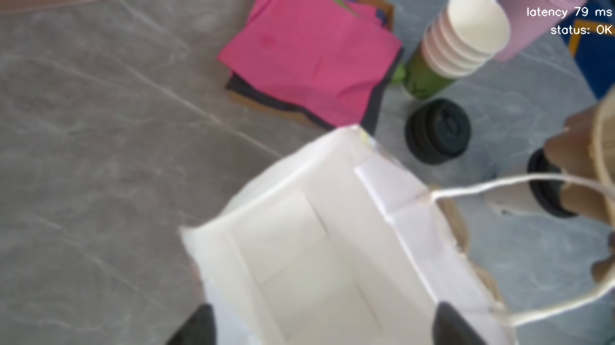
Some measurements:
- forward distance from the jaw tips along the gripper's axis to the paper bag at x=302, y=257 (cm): 24.4
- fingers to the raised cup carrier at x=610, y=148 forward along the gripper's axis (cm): 16.5
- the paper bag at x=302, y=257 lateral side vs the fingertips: left
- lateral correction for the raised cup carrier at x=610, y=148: right
